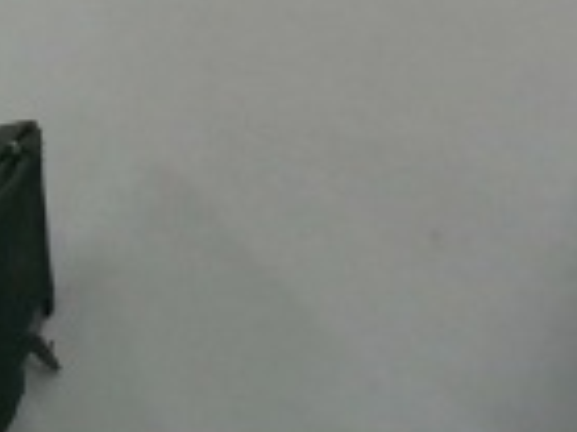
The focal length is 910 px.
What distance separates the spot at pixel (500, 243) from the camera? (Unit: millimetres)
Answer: 111
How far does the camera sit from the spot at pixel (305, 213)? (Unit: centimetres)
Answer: 11
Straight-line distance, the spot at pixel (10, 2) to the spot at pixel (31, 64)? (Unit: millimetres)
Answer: 11
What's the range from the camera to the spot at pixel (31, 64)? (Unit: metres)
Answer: 0.12
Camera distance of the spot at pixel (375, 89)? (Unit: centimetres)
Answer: 12
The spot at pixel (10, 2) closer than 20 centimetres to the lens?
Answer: yes
